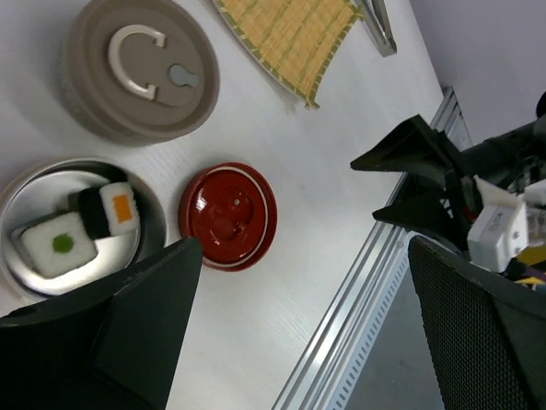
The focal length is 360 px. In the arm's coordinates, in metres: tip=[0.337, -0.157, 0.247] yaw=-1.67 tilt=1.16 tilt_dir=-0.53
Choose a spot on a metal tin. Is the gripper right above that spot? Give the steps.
Metal tin: pixel (38, 193)
Where the gripper would land: (128, 243)
Error right in the image ≈ -0.068 m
Error up in the image ≈ 0.036 m
Image right, in the arm's axes = (cos(yaw), sin(yaw)) = (cos(-1.67), sin(-1.67)) = (-0.099, -0.995)
Image up, in the arm's axes = (-sin(yaw), cos(yaw)) = (0.995, -0.099)
Move = error right × image right + error up × image up = -0.068 × (-0.099, -0.995) + 0.036 × (0.995, -0.099) = (0.043, 0.064) m
Target = tip + move = (0.337, -0.157) + (0.043, 0.064) = (0.380, -0.093) m
Distance to move = √(0.043² + 0.064²) = 0.077 m
Lined up (within 0.02 m)? 0.077 ≥ 0.02, so no
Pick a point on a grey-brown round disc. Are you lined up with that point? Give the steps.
Grey-brown round disc: pixel (177, 64)
Where the gripper would land: (128, 243)
Error right in the image ≈ 0.013 m
Error up in the image ≈ 0.145 m
Image right, in the arm's axes = (cos(yaw), sin(yaw)) = (cos(-1.67), sin(-1.67)) = (-0.099, -0.995)
Image up, in the arm's axes = (-sin(yaw), cos(yaw)) = (0.995, -0.099)
Move = error right × image right + error up × image up = 0.013 × (-0.099, -0.995) + 0.145 × (0.995, -0.099) = (0.143, -0.027) m
Target = tip + move = (0.337, -0.157) + (0.143, -0.027) = (0.480, -0.184) m
Distance to move = √(0.143² + (-0.027)²) = 0.146 m
Lined up (within 0.02 m)? 0.146 ≥ 0.02, so no
